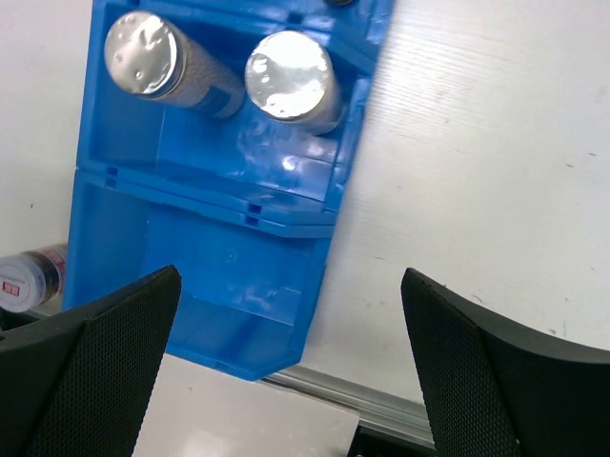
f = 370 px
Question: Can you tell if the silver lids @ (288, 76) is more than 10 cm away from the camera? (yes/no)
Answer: yes

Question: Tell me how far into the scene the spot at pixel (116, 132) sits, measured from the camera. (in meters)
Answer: 0.36 m

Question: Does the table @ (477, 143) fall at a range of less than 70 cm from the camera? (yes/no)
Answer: yes

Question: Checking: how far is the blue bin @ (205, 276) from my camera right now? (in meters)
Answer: 0.45 m

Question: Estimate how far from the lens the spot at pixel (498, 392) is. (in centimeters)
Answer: 8 cm

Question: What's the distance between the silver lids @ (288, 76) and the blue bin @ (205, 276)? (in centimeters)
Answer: 28 cm

